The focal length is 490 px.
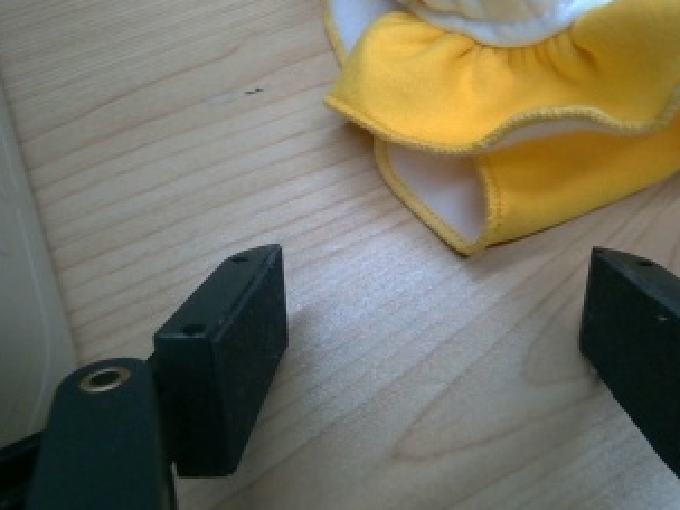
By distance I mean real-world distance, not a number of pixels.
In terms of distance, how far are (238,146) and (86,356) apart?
0.209ft

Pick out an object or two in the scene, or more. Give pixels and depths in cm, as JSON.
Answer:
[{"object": "yellow hem", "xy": [587, 86], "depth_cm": 9.6}]

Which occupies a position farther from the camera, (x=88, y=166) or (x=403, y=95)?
(x=88, y=166)

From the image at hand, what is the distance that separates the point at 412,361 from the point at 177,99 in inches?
4.03

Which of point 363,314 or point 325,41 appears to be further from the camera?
point 325,41

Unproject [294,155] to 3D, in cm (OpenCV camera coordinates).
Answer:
(-1.2, -2.7, 13.3)

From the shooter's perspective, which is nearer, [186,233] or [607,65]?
[607,65]

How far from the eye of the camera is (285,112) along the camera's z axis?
0.141 meters

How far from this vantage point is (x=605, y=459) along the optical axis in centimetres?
9.1

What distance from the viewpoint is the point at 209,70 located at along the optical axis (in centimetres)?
15.2

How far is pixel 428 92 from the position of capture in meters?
0.110

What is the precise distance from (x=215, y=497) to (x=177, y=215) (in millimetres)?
67

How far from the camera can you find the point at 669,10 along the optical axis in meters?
0.074

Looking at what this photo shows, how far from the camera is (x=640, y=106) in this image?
8.0cm

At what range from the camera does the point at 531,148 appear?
0.343ft

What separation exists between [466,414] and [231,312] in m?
0.054

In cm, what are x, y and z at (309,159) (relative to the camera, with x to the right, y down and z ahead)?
(-0.8, -2.6, 13.2)

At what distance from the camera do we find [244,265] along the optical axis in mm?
86
